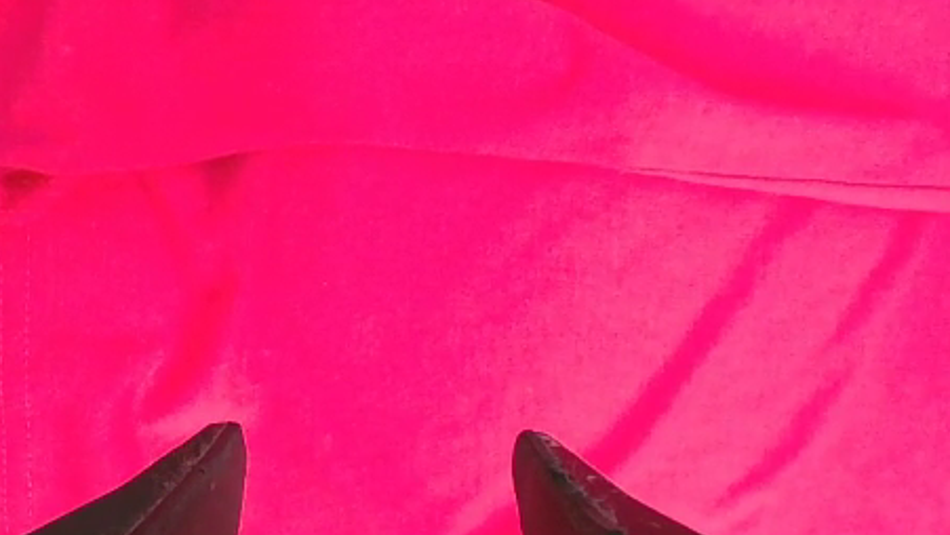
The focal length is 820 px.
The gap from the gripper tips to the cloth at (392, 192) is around 10.8 centimeters.
